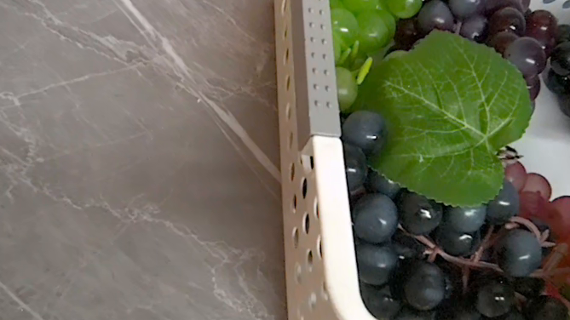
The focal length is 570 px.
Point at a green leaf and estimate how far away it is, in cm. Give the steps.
Location: (449, 95)
Edges: (409, 188), (473, 42)
Apparent size = √((473 - 409)² + (188 - 42)²) = 159 px
Real size ≈ 7.0 cm
Depth = focal length × real size / apparent size = 570 × 7.0 / 159 = 25.1 cm
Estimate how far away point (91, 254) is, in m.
0.234
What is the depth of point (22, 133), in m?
0.244
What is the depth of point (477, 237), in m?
0.245
